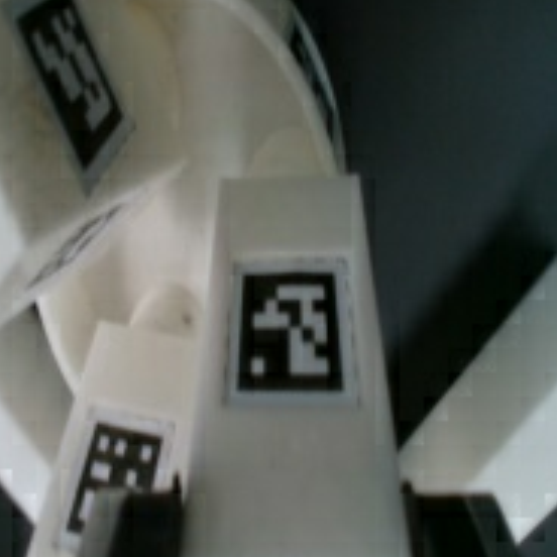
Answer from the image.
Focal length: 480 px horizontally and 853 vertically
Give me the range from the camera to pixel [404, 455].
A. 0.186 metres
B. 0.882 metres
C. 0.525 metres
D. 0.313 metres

A.

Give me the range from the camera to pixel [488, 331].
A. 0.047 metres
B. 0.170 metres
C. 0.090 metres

B.

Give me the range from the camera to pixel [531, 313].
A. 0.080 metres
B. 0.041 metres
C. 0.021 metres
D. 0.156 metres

D.

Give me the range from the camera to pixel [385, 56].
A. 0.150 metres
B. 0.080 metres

A.

